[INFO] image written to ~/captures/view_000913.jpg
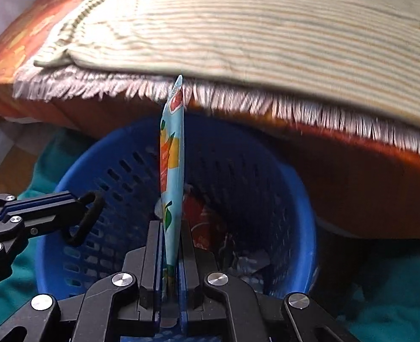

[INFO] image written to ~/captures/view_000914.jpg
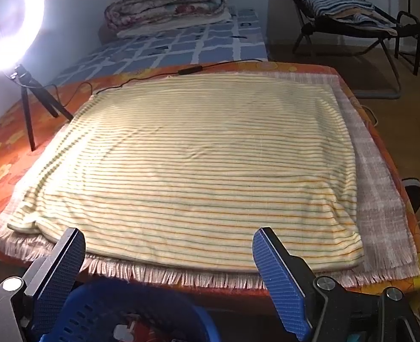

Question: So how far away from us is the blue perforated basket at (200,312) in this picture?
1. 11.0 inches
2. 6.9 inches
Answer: 1

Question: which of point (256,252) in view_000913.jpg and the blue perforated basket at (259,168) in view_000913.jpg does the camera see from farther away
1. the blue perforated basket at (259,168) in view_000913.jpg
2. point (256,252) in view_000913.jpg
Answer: 2

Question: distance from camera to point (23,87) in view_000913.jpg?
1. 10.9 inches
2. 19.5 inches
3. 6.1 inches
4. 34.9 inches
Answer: 1

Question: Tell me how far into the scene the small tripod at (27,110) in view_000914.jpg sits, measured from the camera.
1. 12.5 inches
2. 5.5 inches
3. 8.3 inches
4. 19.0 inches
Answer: 4

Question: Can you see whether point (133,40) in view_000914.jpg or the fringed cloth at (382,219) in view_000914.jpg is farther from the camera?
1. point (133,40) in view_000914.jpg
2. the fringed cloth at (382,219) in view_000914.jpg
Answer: 1

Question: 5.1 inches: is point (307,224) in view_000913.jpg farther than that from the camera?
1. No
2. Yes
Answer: 2

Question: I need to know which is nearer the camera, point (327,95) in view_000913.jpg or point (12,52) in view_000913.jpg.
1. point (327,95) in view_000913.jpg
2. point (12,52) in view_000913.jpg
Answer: 1

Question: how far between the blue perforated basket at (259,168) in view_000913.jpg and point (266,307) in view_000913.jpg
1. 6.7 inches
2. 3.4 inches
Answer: 1

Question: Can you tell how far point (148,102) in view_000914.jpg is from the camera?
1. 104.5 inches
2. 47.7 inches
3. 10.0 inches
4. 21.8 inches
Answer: 4

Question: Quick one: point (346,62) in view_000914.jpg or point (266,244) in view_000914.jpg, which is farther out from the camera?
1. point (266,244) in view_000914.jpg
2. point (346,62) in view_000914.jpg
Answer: 2

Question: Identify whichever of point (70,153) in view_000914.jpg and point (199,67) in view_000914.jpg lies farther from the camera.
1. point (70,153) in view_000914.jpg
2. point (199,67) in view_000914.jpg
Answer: 2

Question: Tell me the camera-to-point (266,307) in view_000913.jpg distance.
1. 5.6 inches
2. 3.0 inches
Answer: 2

